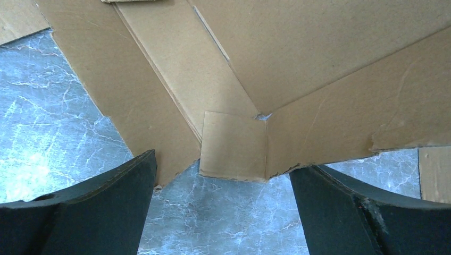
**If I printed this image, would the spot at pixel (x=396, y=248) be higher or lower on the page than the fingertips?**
lower

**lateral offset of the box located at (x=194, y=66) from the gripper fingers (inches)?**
0.9 in left

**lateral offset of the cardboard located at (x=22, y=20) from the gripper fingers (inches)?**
5.6 in left

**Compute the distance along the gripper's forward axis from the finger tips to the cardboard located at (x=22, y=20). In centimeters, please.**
around 8.1 cm

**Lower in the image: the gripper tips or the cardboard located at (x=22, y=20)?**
the gripper tips

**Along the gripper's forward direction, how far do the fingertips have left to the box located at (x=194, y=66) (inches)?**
around 3.3 in

